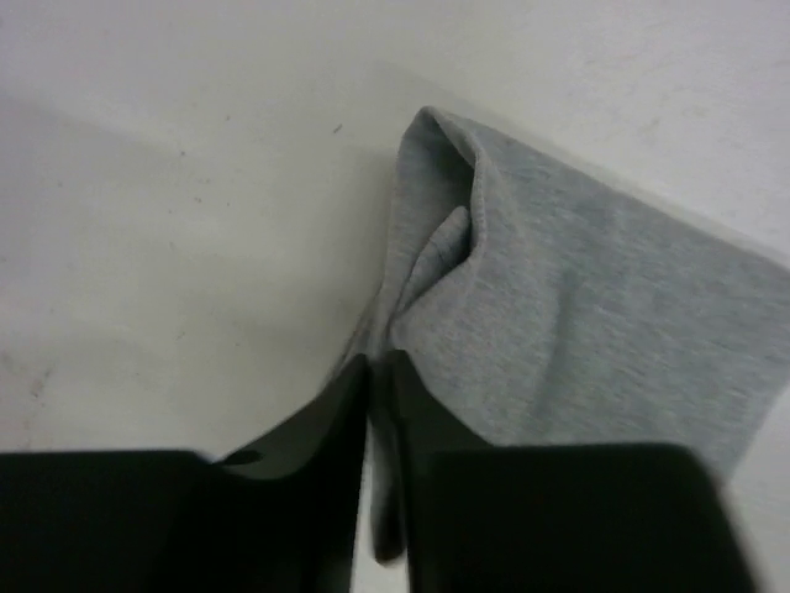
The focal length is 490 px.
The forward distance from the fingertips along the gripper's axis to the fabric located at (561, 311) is 5.2 cm.
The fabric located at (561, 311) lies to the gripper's right.
